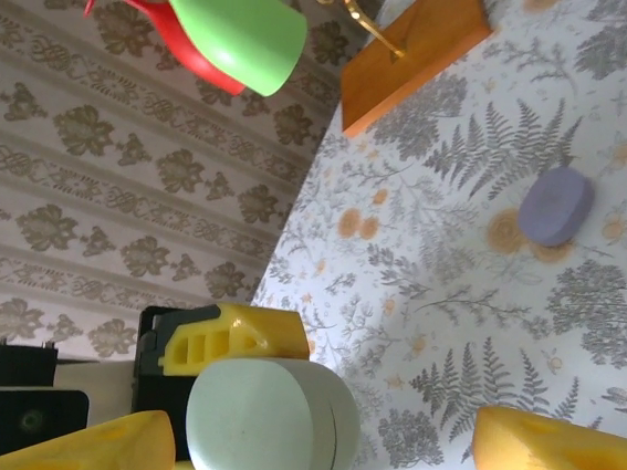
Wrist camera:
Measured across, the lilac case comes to 4.4 centimeters.
